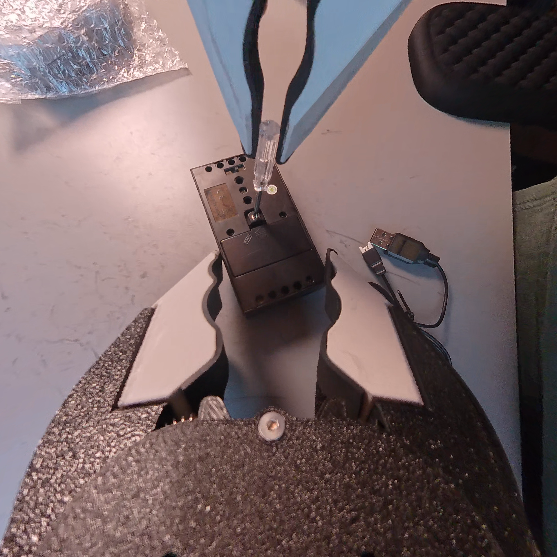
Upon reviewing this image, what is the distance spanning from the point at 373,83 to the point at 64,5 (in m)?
0.249

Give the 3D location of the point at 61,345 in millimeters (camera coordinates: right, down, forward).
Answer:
(-134, 42, 145)

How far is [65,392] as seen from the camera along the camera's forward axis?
13.8 centimetres

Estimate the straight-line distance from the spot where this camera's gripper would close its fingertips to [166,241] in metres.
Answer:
0.082

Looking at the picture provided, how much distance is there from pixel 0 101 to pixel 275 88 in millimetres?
204

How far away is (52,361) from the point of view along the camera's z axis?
0.142m

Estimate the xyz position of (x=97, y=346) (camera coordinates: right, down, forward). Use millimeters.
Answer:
(-113, 42, 146)

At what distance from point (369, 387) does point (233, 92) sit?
4.06 inches

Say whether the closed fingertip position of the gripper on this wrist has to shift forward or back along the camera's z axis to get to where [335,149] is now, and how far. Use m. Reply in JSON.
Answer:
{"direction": "forward", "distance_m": 0.043}

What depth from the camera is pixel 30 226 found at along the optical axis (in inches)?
6.45

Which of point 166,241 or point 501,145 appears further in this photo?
point 501,145

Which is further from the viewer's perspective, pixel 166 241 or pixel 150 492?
pixel 166 241

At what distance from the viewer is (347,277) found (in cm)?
11.0

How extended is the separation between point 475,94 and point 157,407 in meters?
0.306

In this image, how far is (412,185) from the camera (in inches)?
7.46

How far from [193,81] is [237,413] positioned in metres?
0.269

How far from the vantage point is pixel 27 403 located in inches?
5.33

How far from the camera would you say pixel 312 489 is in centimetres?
4.3

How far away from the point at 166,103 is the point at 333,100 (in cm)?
18.4

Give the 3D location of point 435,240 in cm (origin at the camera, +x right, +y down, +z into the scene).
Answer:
(11.9, -2.9, 17.7)

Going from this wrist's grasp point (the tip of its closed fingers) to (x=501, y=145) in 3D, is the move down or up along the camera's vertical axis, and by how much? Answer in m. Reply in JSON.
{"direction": "up", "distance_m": 0.102}

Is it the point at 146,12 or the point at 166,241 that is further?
the point at 146,12

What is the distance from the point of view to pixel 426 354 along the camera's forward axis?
0.074 meters

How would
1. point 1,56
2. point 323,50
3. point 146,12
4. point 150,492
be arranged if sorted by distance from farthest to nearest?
point 146,12
point 1,56
point 323,50
point 150,492

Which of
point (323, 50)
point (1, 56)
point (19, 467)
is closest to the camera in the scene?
point (323, 50)

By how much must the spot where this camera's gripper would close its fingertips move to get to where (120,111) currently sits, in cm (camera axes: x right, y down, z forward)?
(-13.1, -12.4, 4.2)

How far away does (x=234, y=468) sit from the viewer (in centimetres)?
4.6
